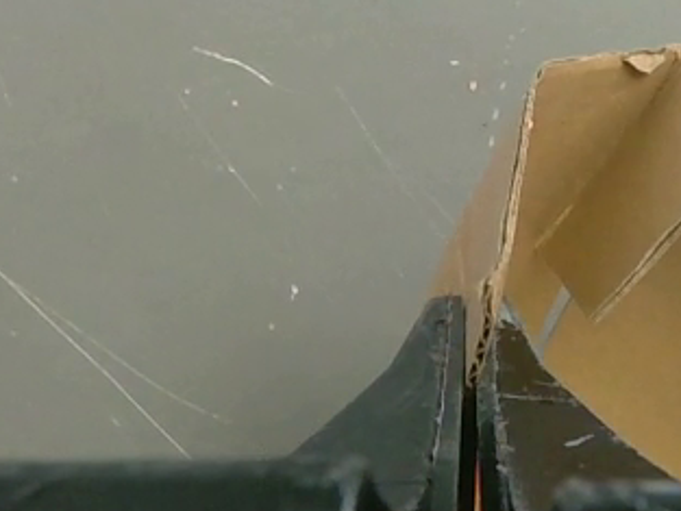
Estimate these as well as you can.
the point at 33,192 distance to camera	336 mm
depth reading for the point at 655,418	231 mm
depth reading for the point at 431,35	466 mm
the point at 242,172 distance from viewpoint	367 mm
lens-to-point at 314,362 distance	316 mm
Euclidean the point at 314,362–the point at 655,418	129 mm
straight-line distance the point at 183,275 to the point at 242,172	60 mm
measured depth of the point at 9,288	308 mm
